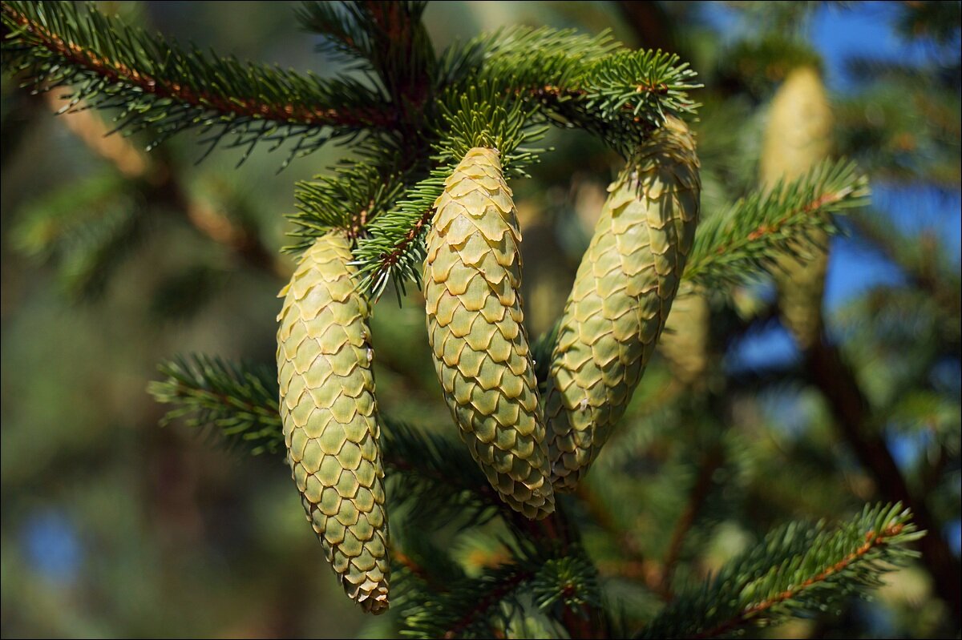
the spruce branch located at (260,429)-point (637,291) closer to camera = point (637,291)
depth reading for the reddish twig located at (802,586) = 18.8 inches
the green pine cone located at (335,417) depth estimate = 16.1 inches
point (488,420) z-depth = 15.4 inches
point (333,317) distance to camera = 16.6 inches
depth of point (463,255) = 15.6 inches
